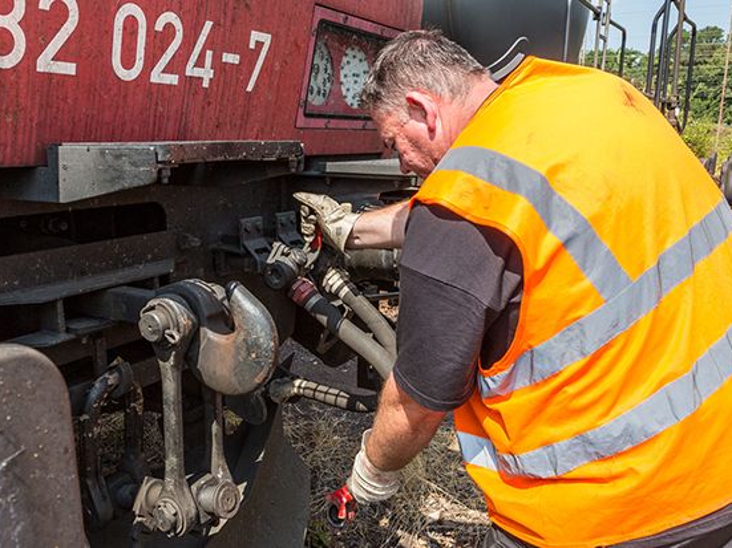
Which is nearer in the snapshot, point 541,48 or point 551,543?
point 551,543

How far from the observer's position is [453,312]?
1455 mm

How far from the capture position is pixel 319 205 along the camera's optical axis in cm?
262

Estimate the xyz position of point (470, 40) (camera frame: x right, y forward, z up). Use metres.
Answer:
(0.49, 3.66, 1.09)

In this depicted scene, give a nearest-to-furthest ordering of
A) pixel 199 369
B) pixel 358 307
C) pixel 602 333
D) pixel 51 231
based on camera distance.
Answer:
1. pixel 602 333
2. pixel 199 369
3. pixel 51 231
4. pixel 358 307

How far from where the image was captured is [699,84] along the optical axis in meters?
42.7

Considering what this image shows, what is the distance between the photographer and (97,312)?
77.9 inches

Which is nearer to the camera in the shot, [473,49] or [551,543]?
[551,543]

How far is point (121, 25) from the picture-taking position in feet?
5.74

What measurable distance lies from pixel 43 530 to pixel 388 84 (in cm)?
125

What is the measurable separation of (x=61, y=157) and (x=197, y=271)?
76 centimetres

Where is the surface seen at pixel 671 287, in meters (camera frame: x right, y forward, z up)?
(0.60, 1.55, -0.03)

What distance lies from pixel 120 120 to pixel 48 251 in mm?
368

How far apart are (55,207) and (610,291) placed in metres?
1.32

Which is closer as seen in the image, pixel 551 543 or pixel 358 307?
pixel 551 543

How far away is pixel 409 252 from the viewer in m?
1.51

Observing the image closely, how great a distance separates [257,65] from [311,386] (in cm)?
102

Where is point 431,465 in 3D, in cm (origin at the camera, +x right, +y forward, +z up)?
(31, 376, -92)

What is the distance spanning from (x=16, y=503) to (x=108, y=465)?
216cm

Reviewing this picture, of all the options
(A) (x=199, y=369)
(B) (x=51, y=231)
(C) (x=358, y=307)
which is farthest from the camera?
(C) (x=358, y=307)

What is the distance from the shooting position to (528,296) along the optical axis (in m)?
1.48

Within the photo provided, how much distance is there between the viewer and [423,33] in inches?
74.0

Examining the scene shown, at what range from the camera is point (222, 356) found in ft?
6.16
